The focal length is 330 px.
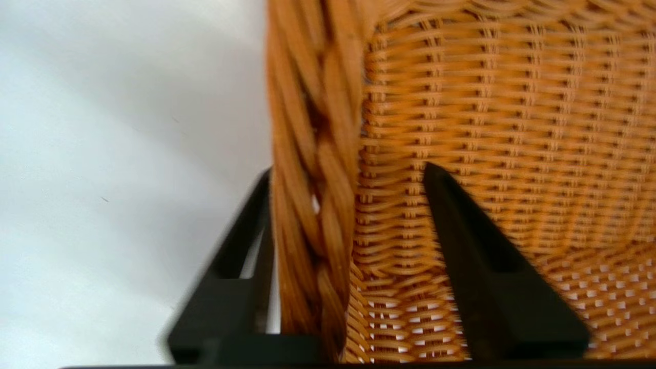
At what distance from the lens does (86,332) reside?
149 millimetres

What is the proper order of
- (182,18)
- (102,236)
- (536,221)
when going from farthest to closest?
(536,221), (102,236), (182,18)

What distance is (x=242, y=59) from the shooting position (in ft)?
0.403

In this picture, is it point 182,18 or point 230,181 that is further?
point 230,181

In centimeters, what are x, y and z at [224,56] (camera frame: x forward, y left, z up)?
(12.1, 4.0, 4.9)

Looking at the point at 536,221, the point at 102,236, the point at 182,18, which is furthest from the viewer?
the point at 536,221

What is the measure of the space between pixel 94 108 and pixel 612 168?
23.4cm

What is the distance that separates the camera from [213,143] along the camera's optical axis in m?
0.132

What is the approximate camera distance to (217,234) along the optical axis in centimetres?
14.7

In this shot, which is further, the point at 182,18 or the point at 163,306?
the point at 163,306

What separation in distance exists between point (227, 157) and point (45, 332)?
0.112 m

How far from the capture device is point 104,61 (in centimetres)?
11.2

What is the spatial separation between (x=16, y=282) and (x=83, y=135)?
0.227ft

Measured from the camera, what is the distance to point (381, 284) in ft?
0.547

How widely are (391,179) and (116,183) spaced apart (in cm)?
11.3

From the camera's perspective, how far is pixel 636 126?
16.1 centimetres

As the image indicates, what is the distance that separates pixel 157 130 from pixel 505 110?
0.476ft

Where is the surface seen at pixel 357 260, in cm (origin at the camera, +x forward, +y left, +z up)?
(16.2, -1.2, -3.5)

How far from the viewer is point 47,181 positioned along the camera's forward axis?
0.398 feet

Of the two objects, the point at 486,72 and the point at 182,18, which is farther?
the point at 486,72

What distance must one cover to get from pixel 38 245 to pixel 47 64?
0.231 feet

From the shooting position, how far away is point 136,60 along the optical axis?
11.4cm

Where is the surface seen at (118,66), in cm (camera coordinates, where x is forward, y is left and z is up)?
(11.3, 7.4, 4.2)
